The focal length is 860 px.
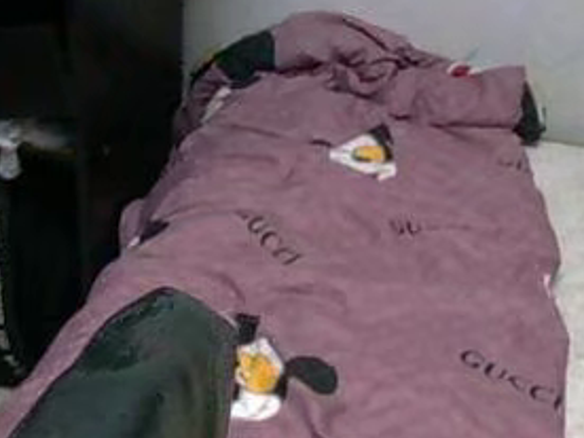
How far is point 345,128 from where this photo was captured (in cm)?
114.9

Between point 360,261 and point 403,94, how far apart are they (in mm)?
438

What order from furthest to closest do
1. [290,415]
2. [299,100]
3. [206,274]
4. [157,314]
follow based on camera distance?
[299,100], [206,274], [290,415], [157,314]

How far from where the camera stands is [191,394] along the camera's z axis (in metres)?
0.085

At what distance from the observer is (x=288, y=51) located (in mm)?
1300

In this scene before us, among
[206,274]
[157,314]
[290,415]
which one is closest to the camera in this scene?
[157,314]

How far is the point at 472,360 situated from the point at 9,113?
2.188 ft

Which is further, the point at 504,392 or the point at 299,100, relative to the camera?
the point at 299,100

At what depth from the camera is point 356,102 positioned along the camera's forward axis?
48.37 inches

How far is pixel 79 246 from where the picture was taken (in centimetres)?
120.3

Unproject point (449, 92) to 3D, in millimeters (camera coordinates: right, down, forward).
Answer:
(230, -184, 1255)

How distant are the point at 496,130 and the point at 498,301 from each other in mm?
438

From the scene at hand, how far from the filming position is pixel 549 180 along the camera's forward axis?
1194mm

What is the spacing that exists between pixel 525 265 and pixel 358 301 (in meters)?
0.202

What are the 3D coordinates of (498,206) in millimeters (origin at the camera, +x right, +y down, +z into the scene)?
(246, -15, 1012)

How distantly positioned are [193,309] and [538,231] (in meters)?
0.927

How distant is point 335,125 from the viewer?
45.45 inches

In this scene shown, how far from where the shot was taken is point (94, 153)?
3.817ft

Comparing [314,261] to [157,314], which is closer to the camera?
[157,314]

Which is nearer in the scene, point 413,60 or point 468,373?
point 468,373

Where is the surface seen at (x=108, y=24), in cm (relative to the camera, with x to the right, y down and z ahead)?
(-22.2, -23.9, 114.2)

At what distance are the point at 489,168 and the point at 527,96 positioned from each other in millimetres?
194

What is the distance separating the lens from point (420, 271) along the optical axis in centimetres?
88.3
